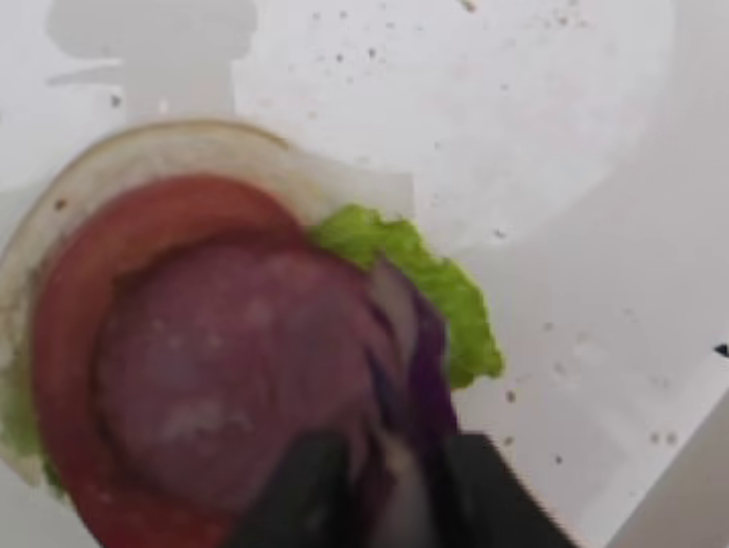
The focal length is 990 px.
Checking: how far is the tomato slice at pixel x=92, y=293 from my camera right now?
A) 10.2 cm
B) 31.5 cm
C) 17.9 cm
D) 5.8 cm
C
Estimate, in the real 3D scene, the distance from the meat patty at pixel x=222, y=372 to the tomato slice at pixel x=92, y=293.
2.8 cm
What depth does the camera see the meat patty at pixel x=222, y=372 at?
A) 9.6 cm
B) 5.3 cm
C) 31.4 cm
D) 17.4 cm
D
the point at x=218, y=191 vs the point at x=455, y=232, which is further away
A) the point at x=455, y=232
B) the point at x=218, y=191
A
Who's closer to the camera, the point at x=275, y=132 or the point at x=224, y=473?
A) the point at x=275, y=132
B) the point at x=224, y=473
B
The point at x=104, y=37 — depth?
A) 101.8 cm
B) 58.7 cm
C) 33.9 cm
D) 19.5 cm
D
